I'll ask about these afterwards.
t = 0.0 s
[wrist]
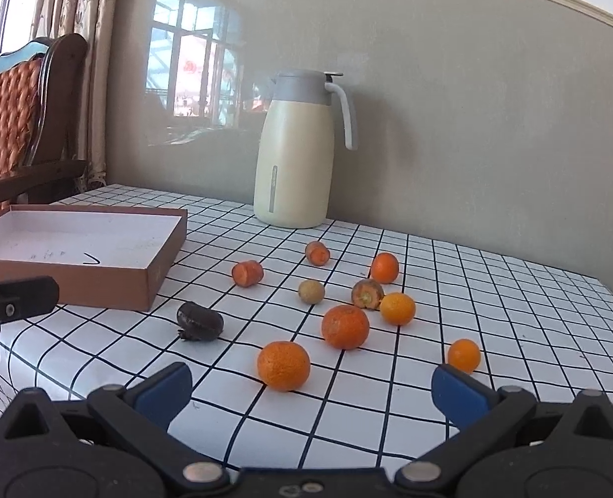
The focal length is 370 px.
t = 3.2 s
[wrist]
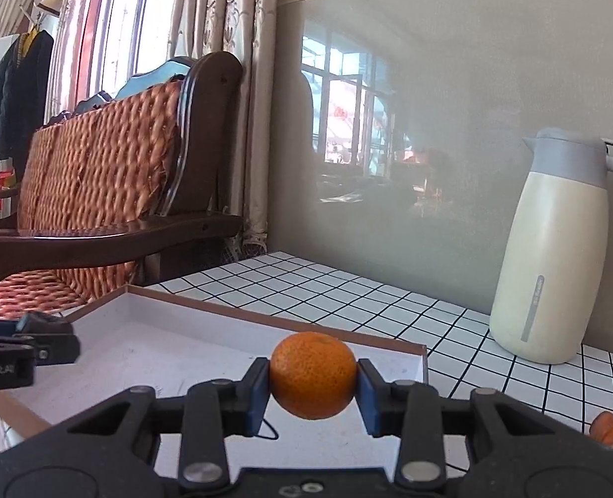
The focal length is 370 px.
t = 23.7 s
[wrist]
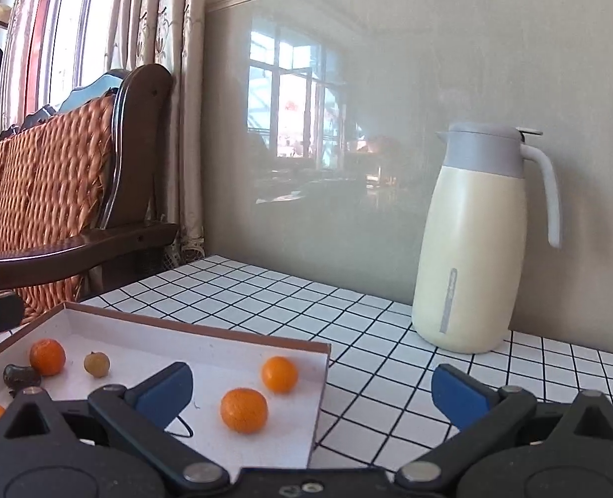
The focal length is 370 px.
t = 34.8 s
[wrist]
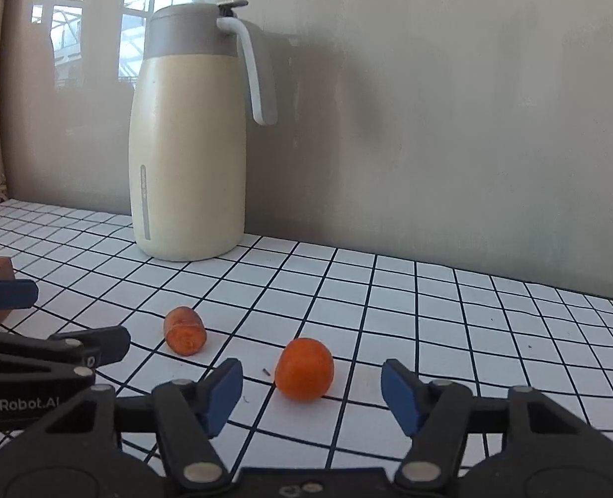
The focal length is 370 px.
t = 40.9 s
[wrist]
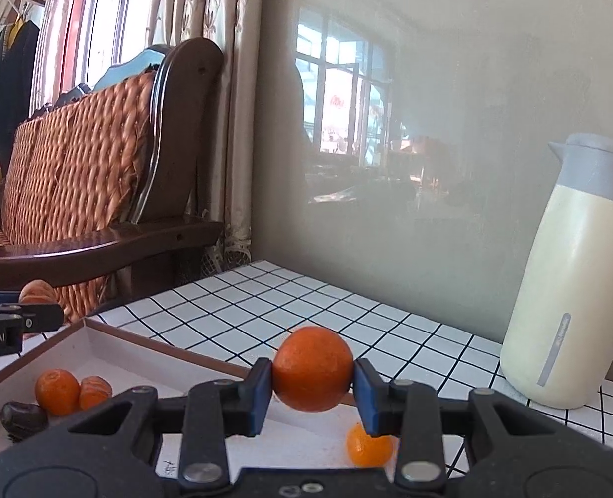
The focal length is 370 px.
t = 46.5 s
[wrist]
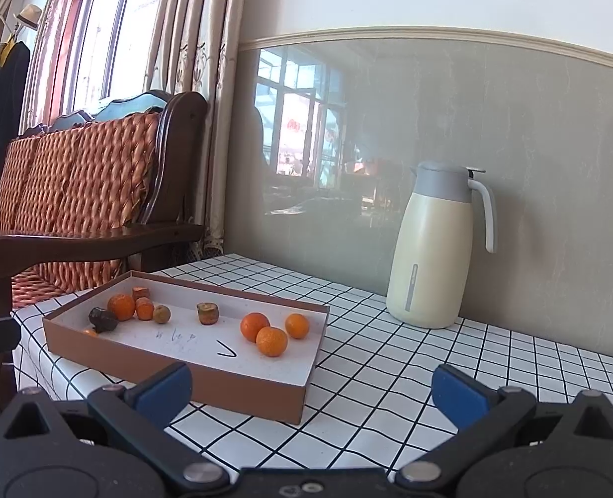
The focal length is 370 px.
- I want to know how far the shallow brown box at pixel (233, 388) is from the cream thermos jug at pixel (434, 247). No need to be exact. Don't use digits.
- Three hundred ninety millimetres
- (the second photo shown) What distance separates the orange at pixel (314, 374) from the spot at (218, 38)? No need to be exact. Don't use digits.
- Eight hundred nineteen millimetres
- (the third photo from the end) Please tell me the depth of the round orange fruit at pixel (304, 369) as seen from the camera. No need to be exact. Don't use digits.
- Two hundred eleven millimetres
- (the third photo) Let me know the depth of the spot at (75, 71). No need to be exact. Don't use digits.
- One thousand two hundred thirty-two millimetres
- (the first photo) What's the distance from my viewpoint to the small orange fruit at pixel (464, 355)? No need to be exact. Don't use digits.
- Two hundred ninety-eight millimetres
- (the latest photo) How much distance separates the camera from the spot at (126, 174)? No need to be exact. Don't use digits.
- Eight hundred sixty-six millimetres
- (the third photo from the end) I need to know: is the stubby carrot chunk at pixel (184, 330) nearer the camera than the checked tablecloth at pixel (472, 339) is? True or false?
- True
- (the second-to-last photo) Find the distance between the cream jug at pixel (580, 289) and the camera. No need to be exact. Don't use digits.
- Two hundred seventy-three millimetres
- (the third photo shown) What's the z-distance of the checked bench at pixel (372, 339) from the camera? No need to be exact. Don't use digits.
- Four hundred fifty millimetres
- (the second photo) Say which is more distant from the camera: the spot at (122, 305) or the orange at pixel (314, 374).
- The spot at (122, 305)
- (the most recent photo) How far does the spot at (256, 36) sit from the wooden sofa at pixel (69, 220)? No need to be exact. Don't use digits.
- Seven hundred seventy-seven millimetres
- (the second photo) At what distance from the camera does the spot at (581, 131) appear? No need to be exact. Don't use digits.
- Four hundred six millimetres
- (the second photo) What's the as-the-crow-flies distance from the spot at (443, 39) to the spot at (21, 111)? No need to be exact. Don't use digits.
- Two thousand two hundred forty-one millimetres
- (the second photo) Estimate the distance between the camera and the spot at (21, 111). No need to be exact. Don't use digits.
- One thousand five hundred ninety-nine millimetres
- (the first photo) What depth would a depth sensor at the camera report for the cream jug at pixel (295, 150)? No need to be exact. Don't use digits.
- Six hundred one millimetres
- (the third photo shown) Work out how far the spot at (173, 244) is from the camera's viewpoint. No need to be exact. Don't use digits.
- Seven hundred eighty-one millimetres
